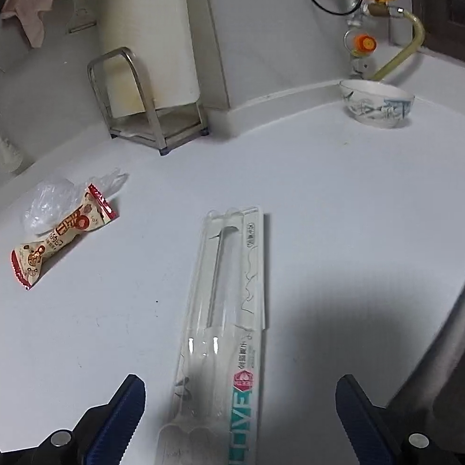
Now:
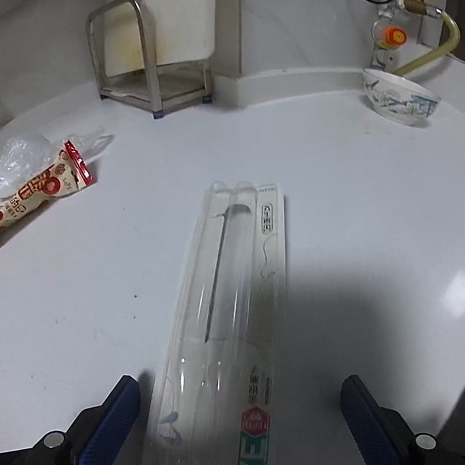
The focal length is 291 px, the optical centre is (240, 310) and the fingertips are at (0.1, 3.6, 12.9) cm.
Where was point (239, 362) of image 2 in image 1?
[232, 340]
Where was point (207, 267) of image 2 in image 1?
[207, 276]
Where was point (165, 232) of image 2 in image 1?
[175, 253]
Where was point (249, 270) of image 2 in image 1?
[238, 274]
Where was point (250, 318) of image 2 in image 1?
[239, 309]
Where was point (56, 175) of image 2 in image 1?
[85, 213]
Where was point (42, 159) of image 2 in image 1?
[70, 199]
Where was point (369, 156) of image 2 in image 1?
[344, 167]
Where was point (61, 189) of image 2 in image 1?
[91, 225]
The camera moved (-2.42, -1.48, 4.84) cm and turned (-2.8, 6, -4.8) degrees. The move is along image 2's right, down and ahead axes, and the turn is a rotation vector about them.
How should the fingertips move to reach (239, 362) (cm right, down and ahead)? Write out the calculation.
Same point in image 1: (232, 340)
Lens distortion: small
With the camera's turn undone = (232, 340) rotated by (2.8, -6, 4.8) degrees = (200, 324)
Disparity in x = 200 - 239 = -39 px
Pixels from centre = 200 - 240 = -40 px
Depth = (focal length * move right - pixels from centre * move ahead) / disparity = (291 * (-2.42) - (-40) * 4.84) / (-39) = (-704.22 - (-193.6)) / (-39) = -510.62 / (-39) = 13.1 cm
Right of the camera = (x - centre x) * depth / focal length = (239 - 240) * 13.1 / 291 = 0.0 cm
Down from the camera = (y - centre y) * depth / focal length = (362 - 310) * 13.1 / 291 = 2.3 cm
From the fingertips = (right, down, depth) - fingertips = (0.0, 2.3, 13.1) - (0.1, 3.6, 12.9) = (-0.1, -1.3, 0.2) cm
Between the fingers? maybe
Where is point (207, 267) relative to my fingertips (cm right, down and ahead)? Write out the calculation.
Same point in image 1: (207, 276)
Lens distortion: small
With the camera's turn undone = (207, 276) rotated by (2.8, -6, 4.8) degrees = (179, 257)
Disparity in x = 179 - 207 = -28 px
Pixels from centre = 179 - 240 = -61 px
Depth = (focal length * move right - pixels from centre * move ahead) / disparity = (291 * (-2.42) - (-61) * 4.84) / (-28) = (-704.22 - (-295.24)) / (-28) = -408.98 / (-28) = 14.6 cm
Right of the camera = (x - centre x) * depth / focal length = (207 - 240) * 14.6 / 291 = -1.7 cm
Down from the camera = (y - centre y) * depth / focal length = (267 - 310) * 14.6 / 291 = -2.2 cm
From the fingertips = (right, down, depth) - fingertips = (-1.7, -2.2, 14.6) - (0.1, 3.6, 12.9) = (-1.8, -5.8, 1.7) cm
Between the fingers? no
